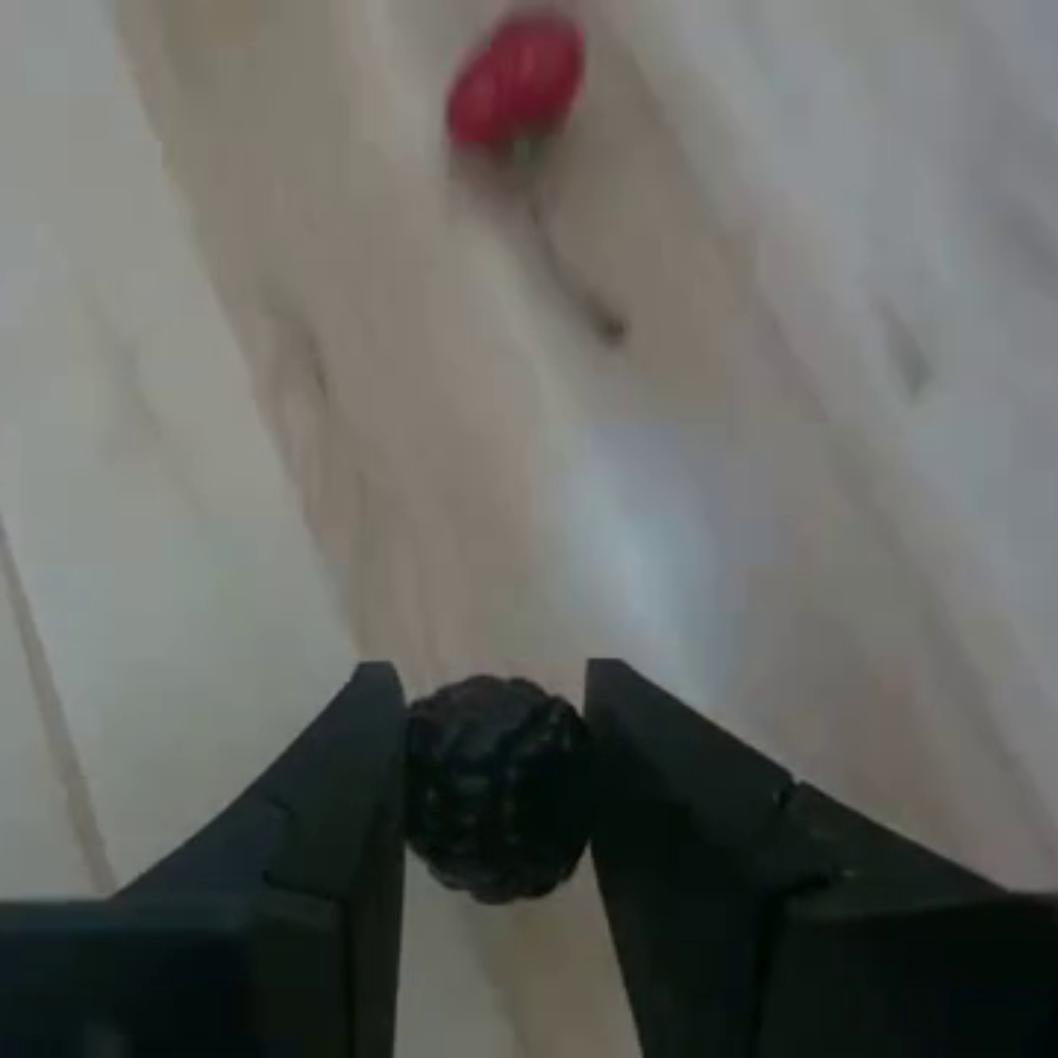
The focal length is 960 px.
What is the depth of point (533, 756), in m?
0.096
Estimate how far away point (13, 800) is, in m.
0.138
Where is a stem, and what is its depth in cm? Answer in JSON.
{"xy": [589, 304], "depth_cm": 14.9}
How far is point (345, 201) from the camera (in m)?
0.155
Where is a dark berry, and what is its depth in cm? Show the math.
Position in the image: (498, 753)
Opposite edges: (499, 680), (499, 900)
Span in the image = 900 - 680 = 220 px
Actual span: about 2.2 cm
Depth = focal length * actual span / span in the image = 960 * 2.2 / 220 = 9.6 cm
